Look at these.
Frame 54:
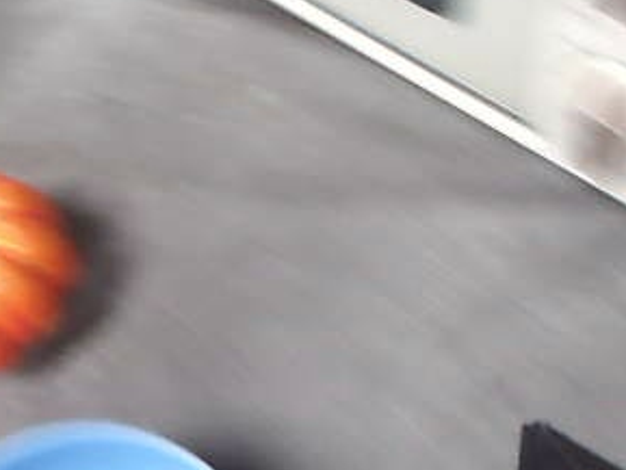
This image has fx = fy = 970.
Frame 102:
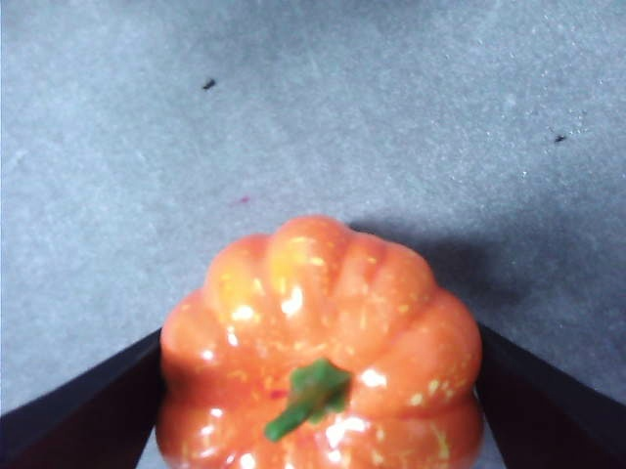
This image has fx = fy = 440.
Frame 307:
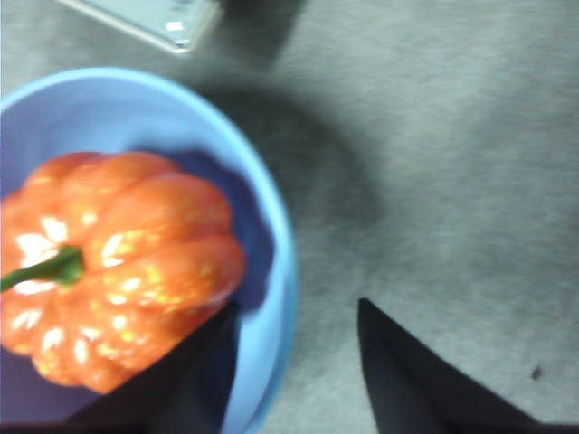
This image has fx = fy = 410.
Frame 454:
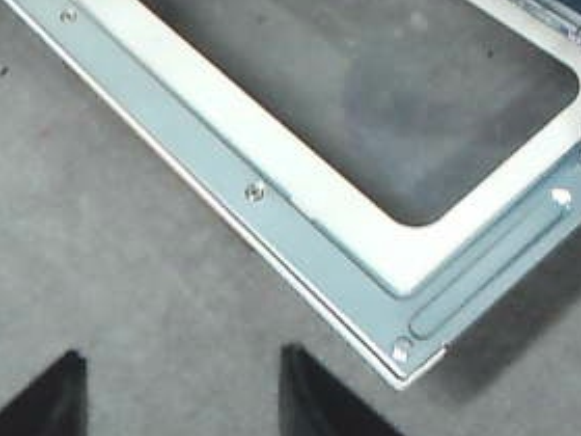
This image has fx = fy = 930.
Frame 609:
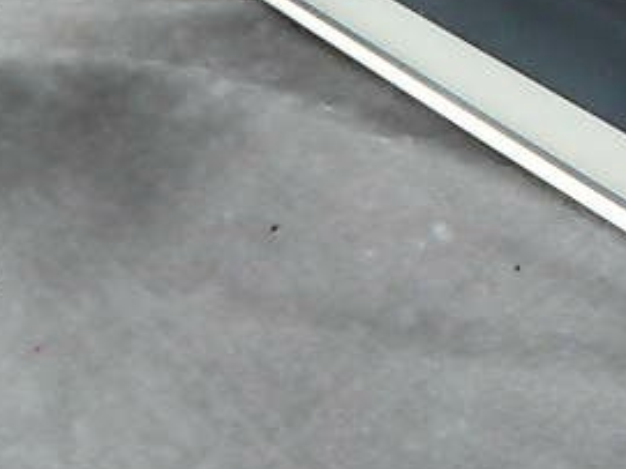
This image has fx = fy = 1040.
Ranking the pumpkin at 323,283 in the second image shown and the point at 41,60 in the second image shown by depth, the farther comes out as the point at 41,60 in the second image shown.
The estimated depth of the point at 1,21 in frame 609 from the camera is 21.2 inches.
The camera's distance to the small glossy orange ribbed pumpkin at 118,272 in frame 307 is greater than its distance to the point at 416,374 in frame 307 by 1.5 inches.
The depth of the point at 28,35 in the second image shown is 6.2 inches.
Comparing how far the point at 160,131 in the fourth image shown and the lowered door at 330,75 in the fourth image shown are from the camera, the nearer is the point at 160,131 in the fourth image shown.
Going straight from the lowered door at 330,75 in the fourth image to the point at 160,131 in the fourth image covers 3.6 inches.
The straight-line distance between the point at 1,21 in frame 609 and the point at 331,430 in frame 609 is 11.6 inches.
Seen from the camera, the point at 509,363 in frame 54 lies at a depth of 14.6 inches.
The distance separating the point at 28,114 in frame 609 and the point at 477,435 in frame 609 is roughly 10.4 inches.
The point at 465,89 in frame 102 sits 5.9 inches from the camera.
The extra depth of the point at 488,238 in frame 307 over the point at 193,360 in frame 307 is 2.5 inches.
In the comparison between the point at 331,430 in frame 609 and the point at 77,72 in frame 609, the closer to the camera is the point at 331,430 in frame 609.
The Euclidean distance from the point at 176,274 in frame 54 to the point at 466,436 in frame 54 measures 5.2 inches.
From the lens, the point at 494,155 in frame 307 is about 6.0 inches away.
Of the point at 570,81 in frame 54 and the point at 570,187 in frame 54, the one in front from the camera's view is the point at 570,81 in frame 54.
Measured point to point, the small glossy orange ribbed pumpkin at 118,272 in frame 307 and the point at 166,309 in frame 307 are 0.7 inches apart.
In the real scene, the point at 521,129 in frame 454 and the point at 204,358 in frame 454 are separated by 6.1 inches, point to point.
